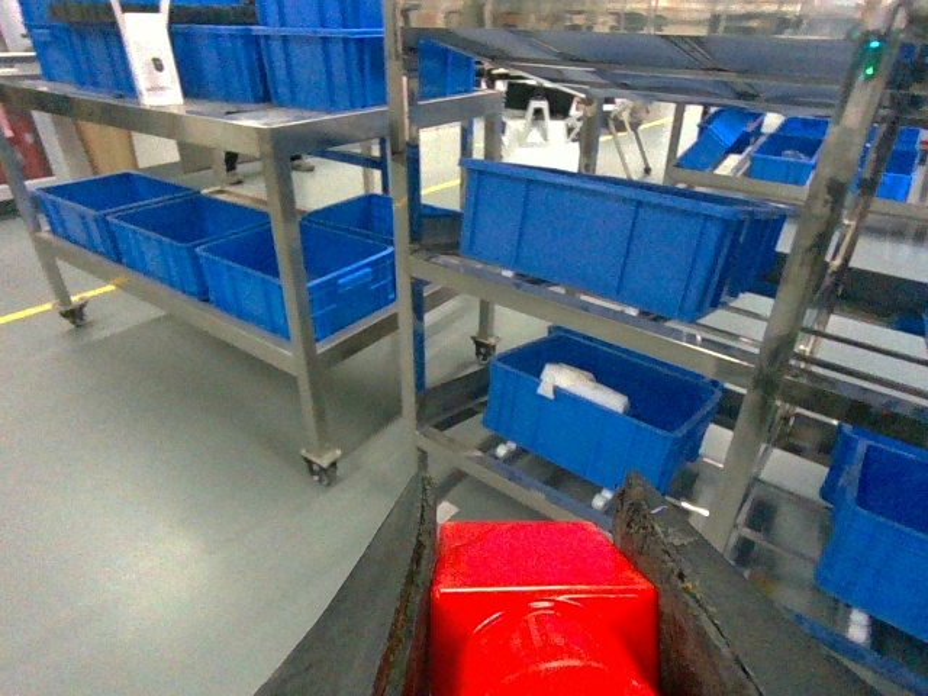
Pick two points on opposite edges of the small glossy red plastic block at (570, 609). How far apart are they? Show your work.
Actual size ≈ 3.1 cm
Opposite edges: (432, 609), (656, 609)
Size in pixels = 656 − 432 = 224 px
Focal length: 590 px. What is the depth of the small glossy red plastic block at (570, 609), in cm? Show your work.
Depth = focal length × actual size ÷ size in pixels = 590 × 3.1 ÷ 224 = 8.2 cm
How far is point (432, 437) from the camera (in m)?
1.293
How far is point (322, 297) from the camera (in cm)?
136.9
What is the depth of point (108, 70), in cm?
161.3
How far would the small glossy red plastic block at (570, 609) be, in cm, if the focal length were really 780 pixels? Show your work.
Depth = focal length × actual size ÷ size in pixels = 780 × 3.1 ÷ 224 = 10.8 cm
